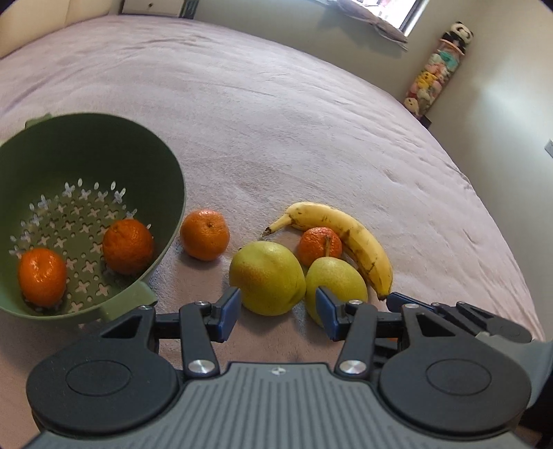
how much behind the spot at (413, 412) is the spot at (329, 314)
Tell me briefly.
Something like 2.8 inches.
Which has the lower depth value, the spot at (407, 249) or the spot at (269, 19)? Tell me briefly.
The spot at (407, 249), it seems.
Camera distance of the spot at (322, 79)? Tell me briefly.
33.3 inches or so.
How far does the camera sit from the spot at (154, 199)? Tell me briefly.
It's roughly 8.4 inches from the lens.
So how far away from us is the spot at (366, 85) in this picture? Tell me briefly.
47.9 inches.
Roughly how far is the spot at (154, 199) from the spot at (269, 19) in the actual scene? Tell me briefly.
Best guess: 83.5 inches.
